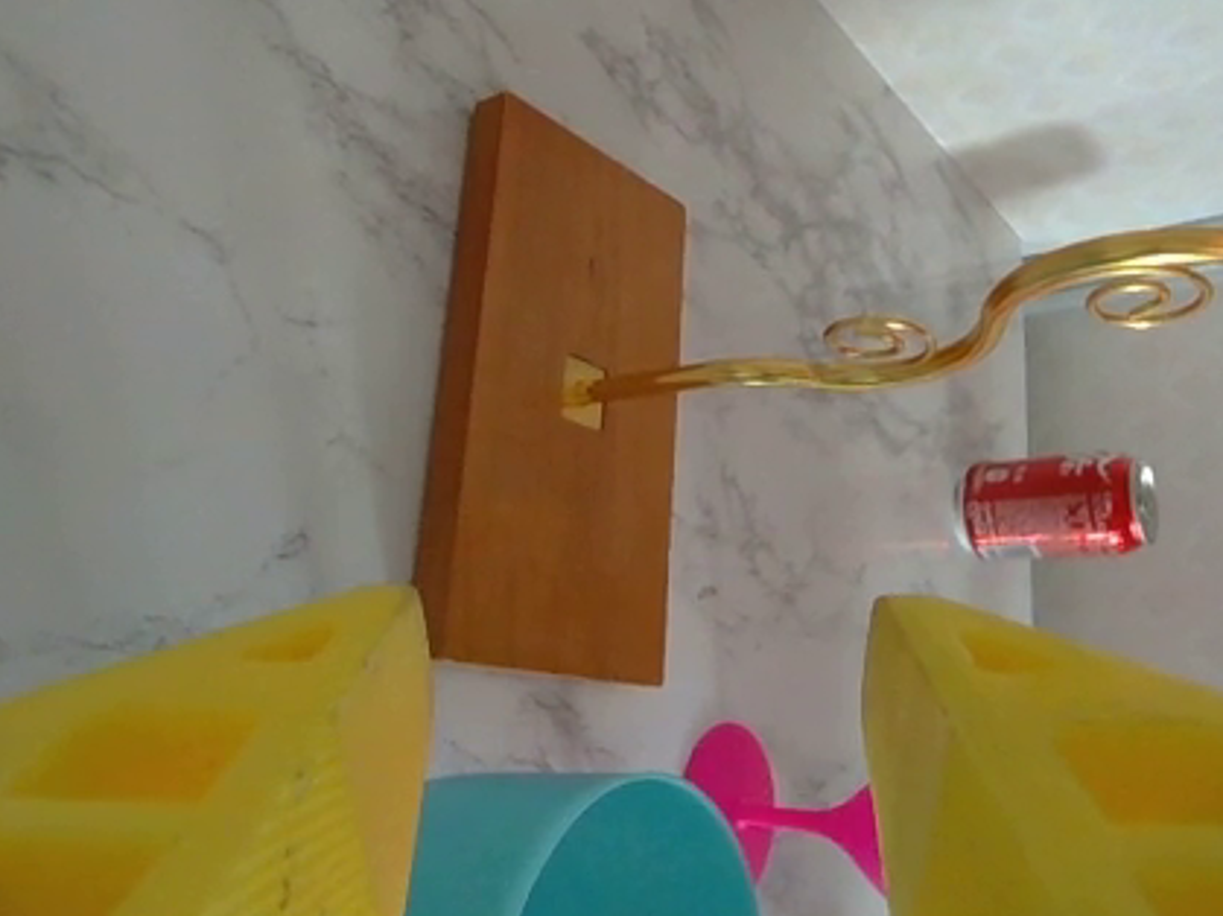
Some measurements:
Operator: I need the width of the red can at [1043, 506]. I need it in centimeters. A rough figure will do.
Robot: Approximately 6 centimeters.
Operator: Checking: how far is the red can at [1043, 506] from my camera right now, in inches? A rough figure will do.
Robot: I'd say 28 inches.
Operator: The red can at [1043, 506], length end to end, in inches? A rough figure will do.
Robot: I'd guess 5 inches.
